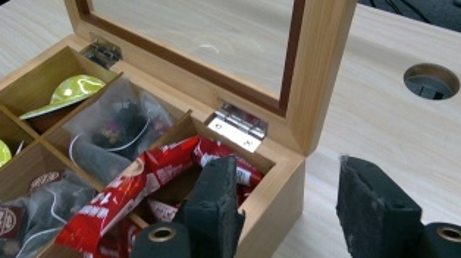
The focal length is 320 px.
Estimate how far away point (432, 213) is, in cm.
23.0
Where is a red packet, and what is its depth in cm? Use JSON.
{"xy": [165, 161], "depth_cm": 18.4}
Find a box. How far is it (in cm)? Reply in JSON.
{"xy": [146, 38], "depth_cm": 22.1}
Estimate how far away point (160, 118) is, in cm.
21.4
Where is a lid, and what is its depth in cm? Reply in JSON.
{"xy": [251, 37], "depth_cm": 36.0}
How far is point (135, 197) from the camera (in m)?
0.165
